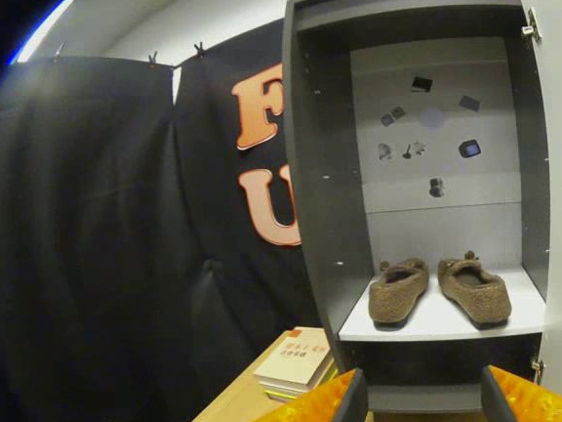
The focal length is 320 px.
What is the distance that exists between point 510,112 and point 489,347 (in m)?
0.594

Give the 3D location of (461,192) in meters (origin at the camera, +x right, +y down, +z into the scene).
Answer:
(0.375, -0.051, 0.598)

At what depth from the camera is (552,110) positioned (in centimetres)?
26.0

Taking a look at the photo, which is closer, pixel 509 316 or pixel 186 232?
pixel 509 316

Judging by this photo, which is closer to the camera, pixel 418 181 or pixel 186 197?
pixel 418 181

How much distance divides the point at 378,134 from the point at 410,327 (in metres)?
0.475

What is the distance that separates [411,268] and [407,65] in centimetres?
51.5

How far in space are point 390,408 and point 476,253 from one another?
0.428 m

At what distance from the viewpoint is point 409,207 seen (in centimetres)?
66.1

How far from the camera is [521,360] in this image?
1.381 feet

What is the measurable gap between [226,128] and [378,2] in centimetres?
85.3

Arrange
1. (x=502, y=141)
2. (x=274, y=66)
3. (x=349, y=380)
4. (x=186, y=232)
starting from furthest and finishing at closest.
(x=186, y=232), (x=274, y=66), (x=502, y=141), (x=349, y=380)

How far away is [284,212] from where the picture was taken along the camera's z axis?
1.073 metres

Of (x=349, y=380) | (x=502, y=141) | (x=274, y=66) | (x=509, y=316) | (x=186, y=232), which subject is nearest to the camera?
(x=349, y=380)

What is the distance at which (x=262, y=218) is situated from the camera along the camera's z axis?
113.0cm

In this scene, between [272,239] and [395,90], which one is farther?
[272,239]

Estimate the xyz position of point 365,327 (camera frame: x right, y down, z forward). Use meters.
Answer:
(0.127, 0.218, 0.478)

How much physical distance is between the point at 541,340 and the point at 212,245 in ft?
3.812

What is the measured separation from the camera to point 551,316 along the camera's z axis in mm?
290

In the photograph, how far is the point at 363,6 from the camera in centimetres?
40.6

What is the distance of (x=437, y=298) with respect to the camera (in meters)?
0.509

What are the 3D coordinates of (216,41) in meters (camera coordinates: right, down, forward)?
(-0.383, -0.826, 1.214)

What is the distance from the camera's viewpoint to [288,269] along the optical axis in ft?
3.654
